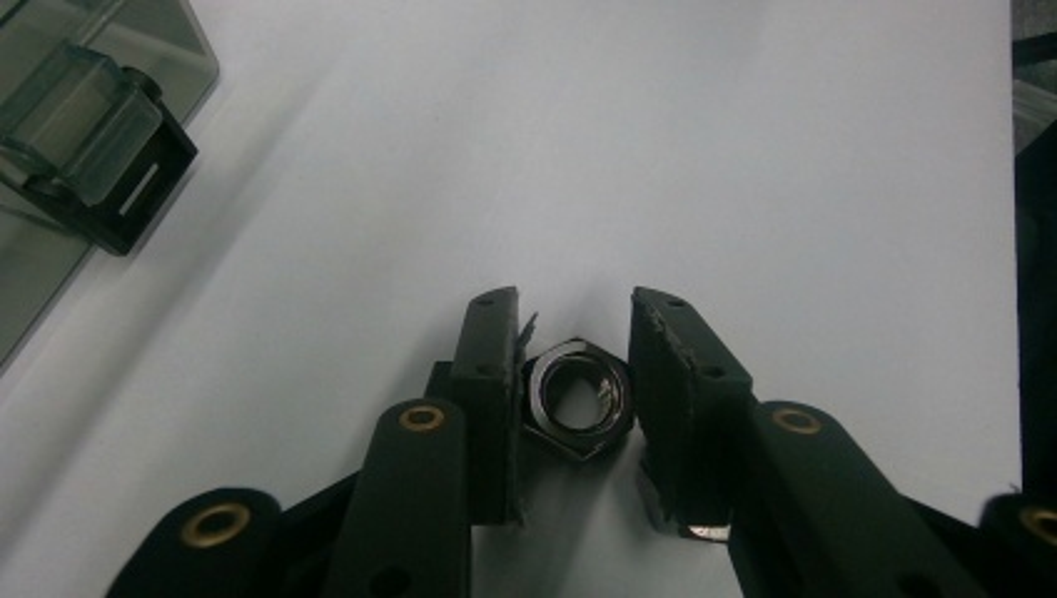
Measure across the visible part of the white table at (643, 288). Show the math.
Real size: about 22.2 cm
Edges: (65, 300), (1012, 281)
Size in pixels = sqrt((1012 - 65)^2 + (300 - 281)^2) = 947 px
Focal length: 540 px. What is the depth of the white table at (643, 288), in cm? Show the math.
Distance from the camera = focal length * real size / size in pixels = 540 * 22.2 / 947 = 12.7 cm
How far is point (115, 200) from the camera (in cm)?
9.7
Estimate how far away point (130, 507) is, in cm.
9.5
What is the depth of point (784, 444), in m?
0.064
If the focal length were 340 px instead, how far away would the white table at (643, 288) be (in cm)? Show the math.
Distance from the camera = focal length * real size / size in pixels = 340 * 22.2 / 947 = 8.0 cm
